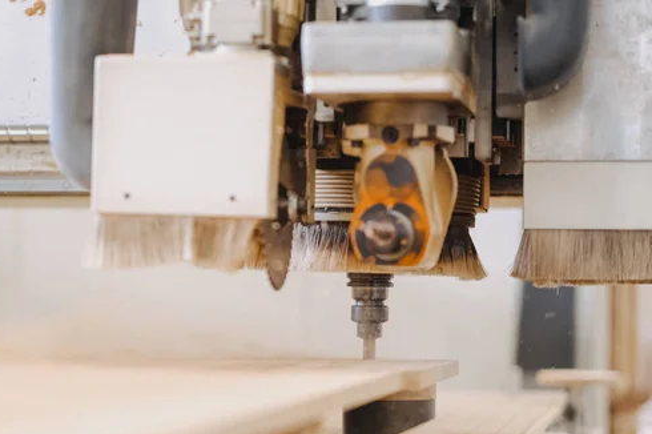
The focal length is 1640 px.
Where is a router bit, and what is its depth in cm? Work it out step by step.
Pixel: (369, 308)
Opposite edges: (369, 274), (370, 358)
Span in pixels = √((370 - 369)² + (358 - 274)²) = 84 px
Real span ≈ 11.0 cm
Depth = focal length × real span / span in pixels = 1640 × 11.0 / 84 = 214.8 cm
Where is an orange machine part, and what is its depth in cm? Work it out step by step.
Pixel: (390, 199)
Opposite edges: (379, 156), (407, 265)
Span in pixels = √((407 - 379)² + (265 - 156)²) = 113 px
Real span ≈ 12.9 cm
Depth = focal length × real span / span in pixels = 1640 × 12.9 / 113 = 187.2 cm
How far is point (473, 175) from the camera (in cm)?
212.8
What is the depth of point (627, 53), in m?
1.975
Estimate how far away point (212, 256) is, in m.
1.860
